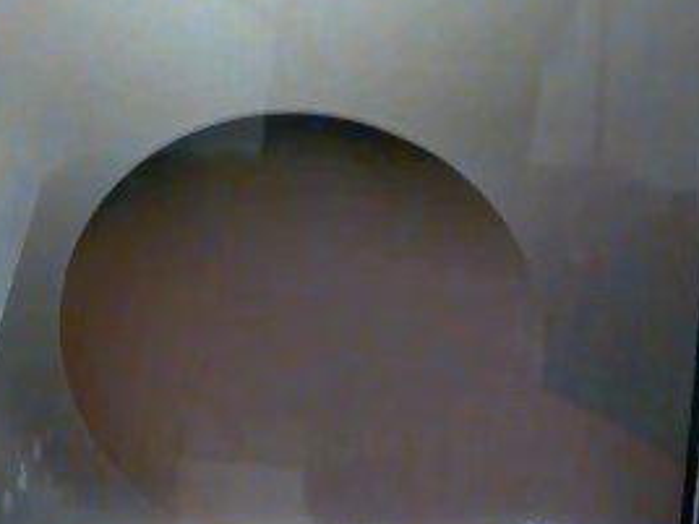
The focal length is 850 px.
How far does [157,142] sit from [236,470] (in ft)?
0.111

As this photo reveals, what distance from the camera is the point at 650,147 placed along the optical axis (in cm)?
7.5

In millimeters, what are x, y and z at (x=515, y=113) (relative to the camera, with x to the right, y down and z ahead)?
(14, -13, 73)

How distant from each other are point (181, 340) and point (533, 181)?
0.118 feet

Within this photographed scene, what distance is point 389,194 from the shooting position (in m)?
0.076

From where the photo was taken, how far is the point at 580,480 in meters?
0.085

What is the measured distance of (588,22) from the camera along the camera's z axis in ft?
0.231

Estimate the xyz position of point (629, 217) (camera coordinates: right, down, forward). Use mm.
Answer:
(25, -4, 77)

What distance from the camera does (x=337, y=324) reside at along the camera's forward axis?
0.263 feet

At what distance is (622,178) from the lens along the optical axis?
0.075 metres

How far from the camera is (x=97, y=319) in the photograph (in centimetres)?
8.0

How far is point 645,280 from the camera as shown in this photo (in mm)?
79

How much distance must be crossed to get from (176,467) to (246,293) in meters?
0.020

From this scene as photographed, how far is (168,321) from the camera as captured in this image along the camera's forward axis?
0.080 m

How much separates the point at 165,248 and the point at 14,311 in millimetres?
16

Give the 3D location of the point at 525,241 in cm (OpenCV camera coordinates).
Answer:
(1.6, -0.2, 7.7)
